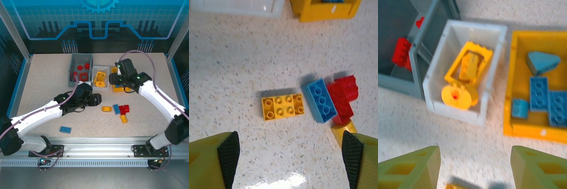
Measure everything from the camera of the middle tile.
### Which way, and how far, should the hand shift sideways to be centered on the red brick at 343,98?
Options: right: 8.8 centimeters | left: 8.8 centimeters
right: 8.8 centimeters

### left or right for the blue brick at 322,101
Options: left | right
right

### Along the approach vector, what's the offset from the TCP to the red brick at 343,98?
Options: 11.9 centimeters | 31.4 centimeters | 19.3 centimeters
19.3 centimeters

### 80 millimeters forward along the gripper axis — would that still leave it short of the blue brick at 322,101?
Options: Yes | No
Yes

